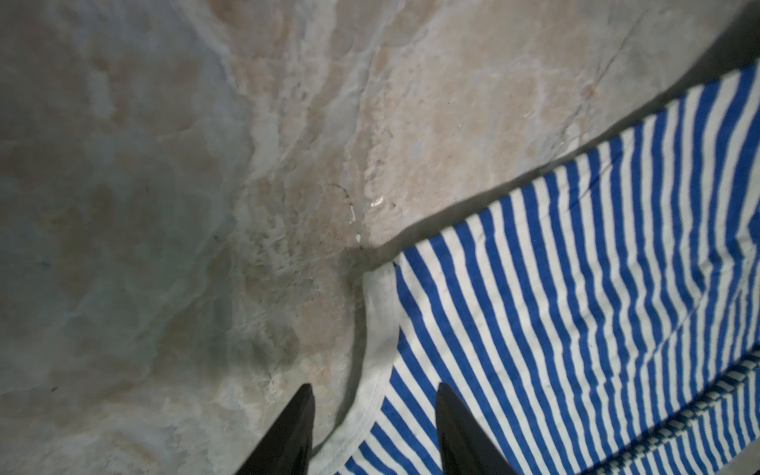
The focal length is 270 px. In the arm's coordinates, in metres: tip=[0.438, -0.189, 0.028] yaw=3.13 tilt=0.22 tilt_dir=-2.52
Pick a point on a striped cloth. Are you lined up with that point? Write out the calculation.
Striped cloth: pixel (579, 305)
Where the gripper would land: (364, 348)
Gap right in the image ≈ 0.107 m
Gap up in the image ≈ 0.007 m
Image right, in the arm's axes = (cos(yaw), sin(yaw)) = (cos(3.13), sin(3.13)) = (-1.000, 0.012)
Image up, in the arm's axes = (-sin(yaw), cos(yaw)) = (-0.012, -1.000)
Move = gap right × image right + gap up × image up = 0.107 × (-1.000, 0.012) + 0.007 × (-0.012, -1.000) = (-0.107, -0.006) m
Target = tip + move = (0.438, -0.189) + (-0.107, -0.006) = (0.331, -0.195) m
Length of the move = √((-0.107)² + (-0.006)²) = 0.107 m
Lined up (within 0.02 m)? 0.107 ≥ 0.02, so no
